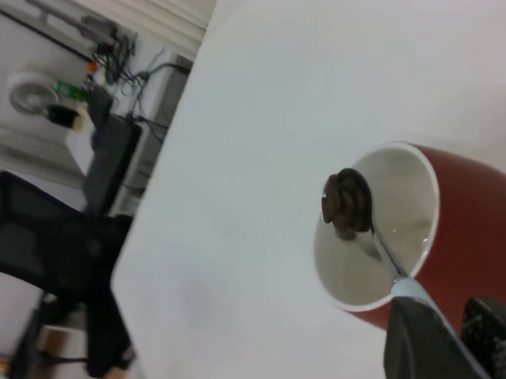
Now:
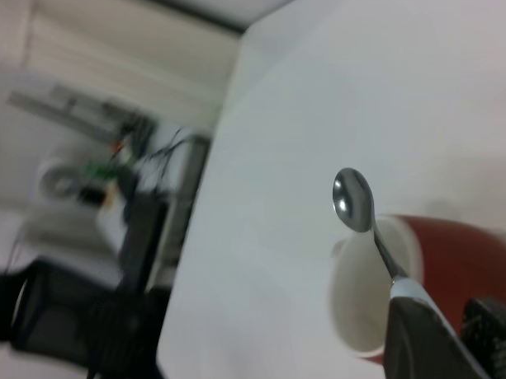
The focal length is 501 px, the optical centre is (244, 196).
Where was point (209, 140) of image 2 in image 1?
[191, 67]
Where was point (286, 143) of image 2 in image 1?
[275, 69]
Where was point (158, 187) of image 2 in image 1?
[132, 112]
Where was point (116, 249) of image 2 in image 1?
[83, 173]
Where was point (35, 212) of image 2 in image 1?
[1, 126]
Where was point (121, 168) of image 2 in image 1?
[96, 89]
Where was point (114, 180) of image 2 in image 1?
[87, 102]
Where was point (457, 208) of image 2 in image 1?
[468, 150]
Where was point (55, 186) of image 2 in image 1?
[25, 102]
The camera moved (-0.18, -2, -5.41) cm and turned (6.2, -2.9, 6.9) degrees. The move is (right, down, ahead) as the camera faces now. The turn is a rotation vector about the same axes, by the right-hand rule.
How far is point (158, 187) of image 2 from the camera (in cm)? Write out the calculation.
Same point in image 1: (132, 112)
Lens distortion: small
With the camera's turn undone = (132, 112) rotated by (-6.2, 2.9, -6.9) degrees = (154, 180)
Shift in y = 180 − 187 = -7 px, too small to triangulate
Depth by eye ≈ 146.7 cm
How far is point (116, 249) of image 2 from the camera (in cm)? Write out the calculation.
Same point in image 1: (83, 173)
Lens distortion: small
With the camera's turn undone = (83, 173) rotated by (-6.2, 2.9, -6.9) degrees = (112, 245)
Shift in x = 112 − 116 = -4 px, too small to triangulate
Depth by eye ≈ 196.1 cm
